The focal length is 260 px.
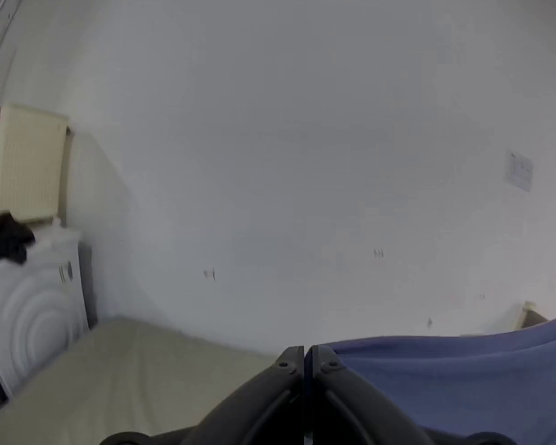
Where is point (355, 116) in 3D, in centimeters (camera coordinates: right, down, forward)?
(28.0, -40.1, 87.6)

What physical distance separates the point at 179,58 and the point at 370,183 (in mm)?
935

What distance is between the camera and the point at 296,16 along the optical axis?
2.734 ft

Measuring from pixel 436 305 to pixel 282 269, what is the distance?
2.318 ft

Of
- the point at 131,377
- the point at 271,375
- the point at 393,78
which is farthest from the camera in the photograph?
the point at 393,78

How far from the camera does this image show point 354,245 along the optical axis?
3.080 ft

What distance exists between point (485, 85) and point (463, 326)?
3.825 feet

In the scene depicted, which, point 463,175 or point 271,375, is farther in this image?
point 463,175

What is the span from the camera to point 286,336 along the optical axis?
1.00 m

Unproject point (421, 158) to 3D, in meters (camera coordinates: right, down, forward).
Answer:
(0.551, -0.260, 0.876)

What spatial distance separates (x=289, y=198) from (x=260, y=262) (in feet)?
0.87

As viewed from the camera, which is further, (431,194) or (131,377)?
(431,194)

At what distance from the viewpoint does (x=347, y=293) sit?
96.3 cm

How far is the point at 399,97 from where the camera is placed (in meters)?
0.85

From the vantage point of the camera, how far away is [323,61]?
2.803 ft

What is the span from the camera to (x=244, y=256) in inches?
38.40

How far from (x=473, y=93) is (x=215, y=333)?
156.1 cm

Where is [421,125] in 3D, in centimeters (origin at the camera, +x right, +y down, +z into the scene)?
(55.2, -39.4, 85.8)

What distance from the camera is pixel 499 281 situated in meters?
0.91

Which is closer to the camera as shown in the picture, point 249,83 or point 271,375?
point 271,375

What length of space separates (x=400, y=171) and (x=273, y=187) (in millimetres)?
485

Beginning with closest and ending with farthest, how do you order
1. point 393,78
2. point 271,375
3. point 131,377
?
point 271,375 → point 131,377 → point 393,78

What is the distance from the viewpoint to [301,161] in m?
0.92
